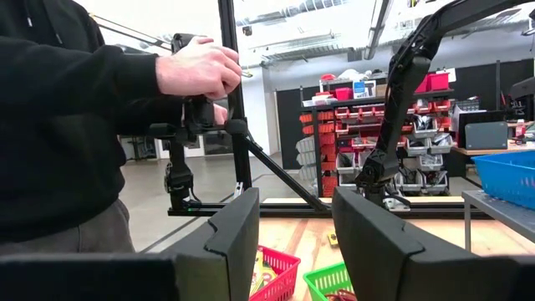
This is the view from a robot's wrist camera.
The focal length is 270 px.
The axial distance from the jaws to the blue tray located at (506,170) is 23.8 cm.
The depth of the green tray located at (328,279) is 39.1 cm.
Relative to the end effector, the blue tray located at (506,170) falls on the right.
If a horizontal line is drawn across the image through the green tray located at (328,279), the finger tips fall above it.
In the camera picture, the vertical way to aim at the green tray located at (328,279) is down.
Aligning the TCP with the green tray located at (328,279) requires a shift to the right.
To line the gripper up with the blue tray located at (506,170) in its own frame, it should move 31.1 cm right and 9.6 cm down.
